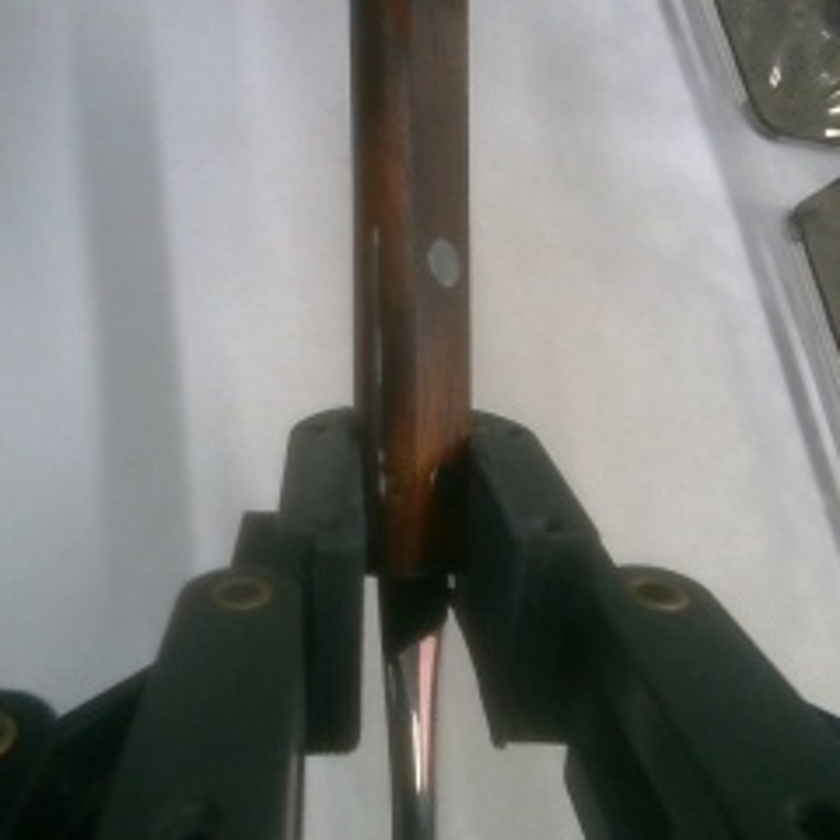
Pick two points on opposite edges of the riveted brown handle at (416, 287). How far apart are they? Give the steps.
True size: about 1.2 cm
Opposite edges: (354, 289), (466, 287)
Size in pixels = sqrt((466 - 354)^2 + (289 - 287)^2) = 112 px
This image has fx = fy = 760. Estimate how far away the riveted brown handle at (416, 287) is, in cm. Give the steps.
Depth = focal length * true size / size in pixels = 760 * 1.2 / 112 = 8.1 cm
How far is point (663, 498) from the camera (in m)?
0.191
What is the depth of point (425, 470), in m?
0.082
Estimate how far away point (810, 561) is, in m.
0.203
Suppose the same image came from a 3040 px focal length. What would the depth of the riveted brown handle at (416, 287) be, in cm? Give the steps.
Depth = focal length * true size / size in pixels = 3040 * 1.2 / 112 = 32.6 cm
